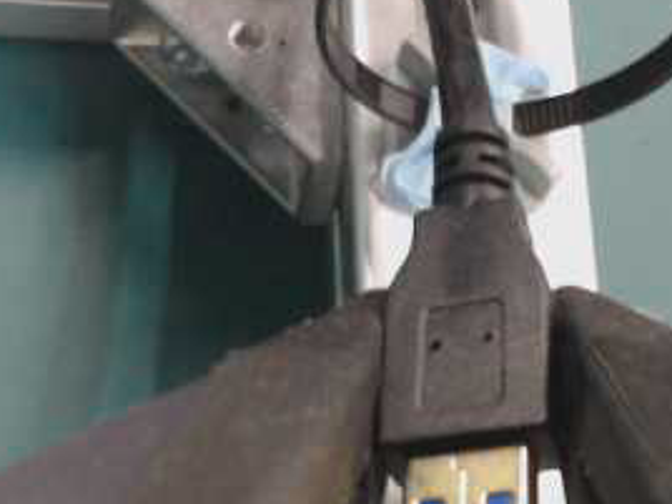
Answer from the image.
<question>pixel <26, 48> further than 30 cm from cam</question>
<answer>No.</answer>
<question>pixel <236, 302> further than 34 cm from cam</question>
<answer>No.</answer>
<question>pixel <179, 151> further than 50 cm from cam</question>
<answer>No.</answer>
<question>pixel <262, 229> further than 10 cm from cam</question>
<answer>Yes.</answer>
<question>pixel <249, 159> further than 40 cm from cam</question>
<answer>No.</answer>
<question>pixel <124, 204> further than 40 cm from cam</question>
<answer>No.</answer>
